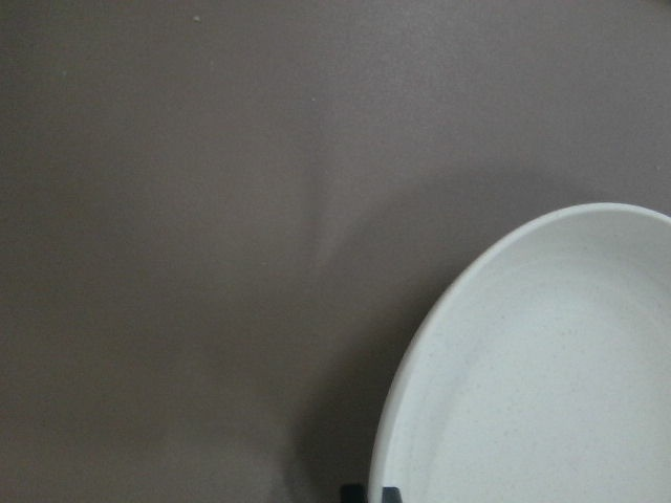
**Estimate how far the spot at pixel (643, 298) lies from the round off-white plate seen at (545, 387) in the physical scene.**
62 mm

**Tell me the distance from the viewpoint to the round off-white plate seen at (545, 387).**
196 mm

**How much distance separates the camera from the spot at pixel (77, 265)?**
156 mm

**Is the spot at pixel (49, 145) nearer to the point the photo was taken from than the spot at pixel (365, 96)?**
Yep

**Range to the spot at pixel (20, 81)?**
154 mm

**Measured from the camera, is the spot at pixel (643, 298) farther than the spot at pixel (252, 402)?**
Yep

